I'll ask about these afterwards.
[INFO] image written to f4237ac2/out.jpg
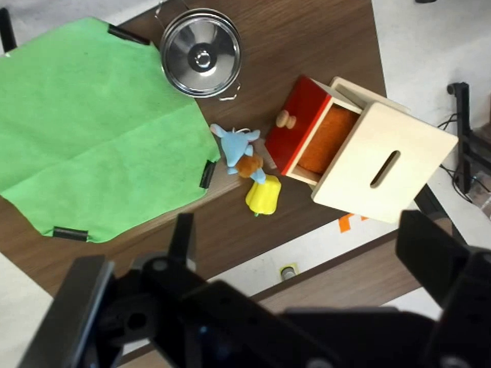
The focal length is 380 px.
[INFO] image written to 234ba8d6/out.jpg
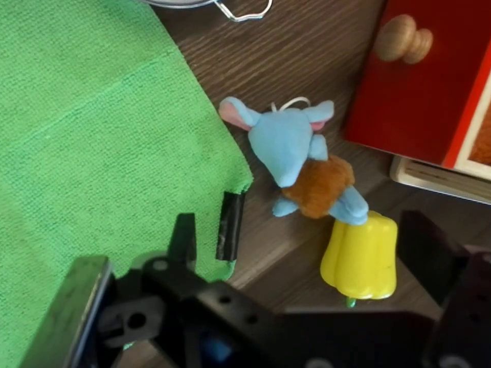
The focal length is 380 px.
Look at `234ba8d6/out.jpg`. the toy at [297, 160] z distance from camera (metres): 0.216
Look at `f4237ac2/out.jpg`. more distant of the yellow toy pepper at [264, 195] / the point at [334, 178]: yellow toy pepper at [264, 195]
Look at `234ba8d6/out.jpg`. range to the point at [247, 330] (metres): 0.080
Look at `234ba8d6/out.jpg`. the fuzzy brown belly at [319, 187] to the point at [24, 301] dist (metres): 0.191
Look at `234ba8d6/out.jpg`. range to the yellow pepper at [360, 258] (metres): 0.246
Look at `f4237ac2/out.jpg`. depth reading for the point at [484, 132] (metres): 1.537
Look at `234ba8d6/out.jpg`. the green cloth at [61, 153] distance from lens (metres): 0.210
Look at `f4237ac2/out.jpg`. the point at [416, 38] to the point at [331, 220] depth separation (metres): 0.633
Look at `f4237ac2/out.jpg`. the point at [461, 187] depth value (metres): 1.632
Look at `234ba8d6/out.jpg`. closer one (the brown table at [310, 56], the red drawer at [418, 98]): red drawer
